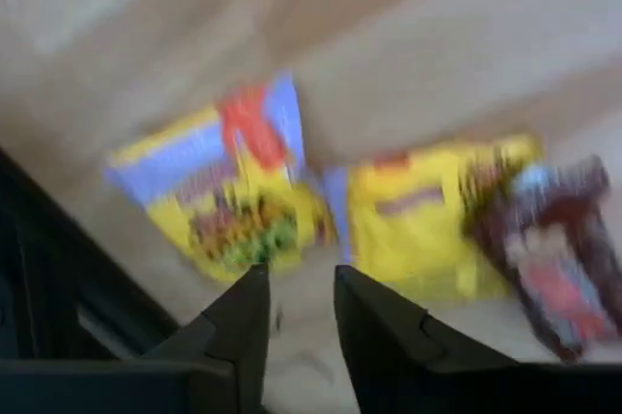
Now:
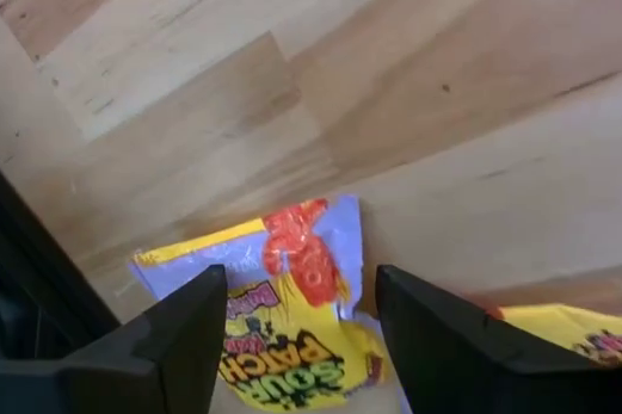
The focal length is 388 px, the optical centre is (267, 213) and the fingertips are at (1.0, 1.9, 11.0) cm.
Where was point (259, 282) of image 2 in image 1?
[221, 161]
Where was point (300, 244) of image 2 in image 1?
[250, 123]
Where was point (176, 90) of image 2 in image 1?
[117, 0]
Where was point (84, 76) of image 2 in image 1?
out of view
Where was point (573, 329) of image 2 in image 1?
[458, 165]
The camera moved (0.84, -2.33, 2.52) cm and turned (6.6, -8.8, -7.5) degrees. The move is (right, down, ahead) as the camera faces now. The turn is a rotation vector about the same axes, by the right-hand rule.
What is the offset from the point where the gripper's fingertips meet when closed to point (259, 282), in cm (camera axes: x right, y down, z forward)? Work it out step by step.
Match in image 1: (221, 161)
Lens distortion: small
With the camera's turn undone = (221, 161) rotated by (-6.6, 8.8, 7.5) degrees = (285, 205)
Disparity in y = 205 − 282 = -77 px
Pixels from centre = 205 − 213 = -8 px
Depth = (focal length × move down − pixels from centre × move ahead) ÷ disparity = (388 × (-2.33) − (-8) × 2.52) ÷ (-77) = (-904.04 − (-20.16)) ÷ (-77) = -883.88 ÷ (-77) = 11.5 cm
Right of the camera = (x − centre x) × depth ÷ focal length = (259 − 267) × 11.5 ÷ 388 = -0.2 cm
Down from the camera = (y − centre y) × depth ÷ focal length = (282 − 213) × 11.5 ÷ 388 = 2.0 cm
From the fingertips = (right, down, depth) − fingertips = (-0.2, 2.0, 11.5) − (1.0, 1.9, 11.0) = (-1.2, 0.1, 0.5) cm
Is that point where the fingertips would close? yes
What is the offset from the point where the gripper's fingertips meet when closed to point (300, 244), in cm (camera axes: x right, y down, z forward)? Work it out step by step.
Match in image 1: (250, 123)
Lens distortion: small
With the camera's turn undone = (250, 123) rotated by (-6.6, 8.8, 7.5) degrees = (318, 171)
Disparity in y = 171 − 244 = -73 px
Pixels from centre = 171 − 213 = -42 px
Depth = (focal length × move down − pixels from centre × move ahead) ÷ disparity = (388 × (-2.33) − (-42) × 2.52) ÷ (-73) = (-904.04 − (-105.84)) ÷ (-73) = -798.2 ÷ (-73) = 10.9 cm
Right of the camera = (x − centre x) × depth ÷ focal length = (300 − 267) × 10.9 ÷ 388 = 0.9 cm
Down from the camera = (y − centre y) × depth ÷ focal length = (244 − 213) × 10.9 ÷ 388 = 0.9 cm
From the fingertips = (right, down, depth) − fingertips = (0.9, 0.9, 10.9) − (1.0, 1.9, 11.0) = (-0.1, -1.0, -0.1) cm
Is that point where the fingertips would close? yes
